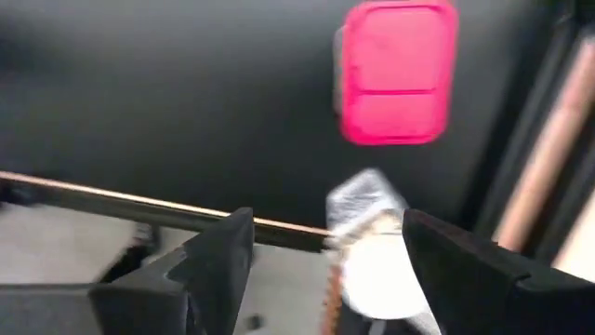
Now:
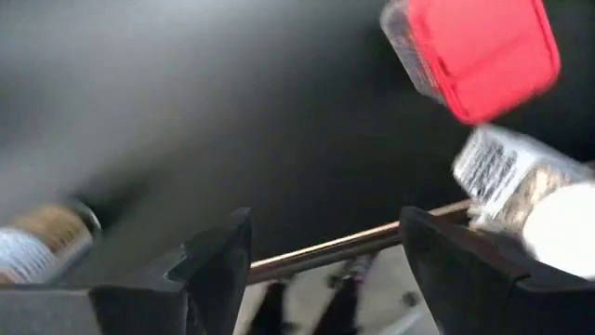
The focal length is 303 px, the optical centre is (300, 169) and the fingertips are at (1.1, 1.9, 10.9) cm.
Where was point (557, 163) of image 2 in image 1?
[399, 209]
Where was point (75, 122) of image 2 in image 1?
out of view
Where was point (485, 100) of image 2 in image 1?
[374, 127]
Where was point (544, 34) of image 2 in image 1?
[436, 99]
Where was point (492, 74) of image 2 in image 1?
[390, 107]
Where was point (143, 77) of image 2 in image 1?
out of view
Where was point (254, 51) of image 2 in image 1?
out of view
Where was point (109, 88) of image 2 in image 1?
out of view
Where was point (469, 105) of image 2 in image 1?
[360, 124]
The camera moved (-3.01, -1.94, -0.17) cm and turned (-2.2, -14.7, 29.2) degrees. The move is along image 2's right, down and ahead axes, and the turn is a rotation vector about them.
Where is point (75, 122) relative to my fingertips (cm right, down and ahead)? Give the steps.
Same point in image 1: out of view, so can't triangulate
Estimated depth: about 25.4 cm
Right of the camera: about -19.2 cm
Down from the camera: about -4.0 cm
Offset = (right, down, depth) - fingertips = (-19.2, -4.0, 25.4) - (1.1, 1.9, 10.9) = (-20.3, -5.9, 14.5) cm
Between the fingers? no
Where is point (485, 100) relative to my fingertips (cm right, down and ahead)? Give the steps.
Same point in image 1: (374, 127)
Lens distortion: small
Corrected for the turn = (374, 127) rotated by (2.2, 14.7, -29.2) degrees = (424, 57)
Shift in x = 424 - 485 = -61 px
Pixels from centre = 424 - 300 = 124 px
Depth = (focal length * move right - pixels from centre * move ahead) / shift = (303 * (-3.01) - 124 * (-0.17)) / (-61) = (-912.03 - (-21.08)) / (-61) = -890.95 / (-61) = 14.6 cm
Right of the camera = (x - centre x) * depth / focal length = (485 - 300) * 14.6 / 303 = 8.9 cm
Down from the camera = (y - centre y) * depth / focal length = (100 - 169) * 14.6 / 303 = -3.3 cm
Offset = (right, down, depth) - fingertips = (8.9, -3.3, 14.6) - (1.1, 1.9, 10.9) = (7.8, -5.2, 3.7) cm
Between the fingers? no
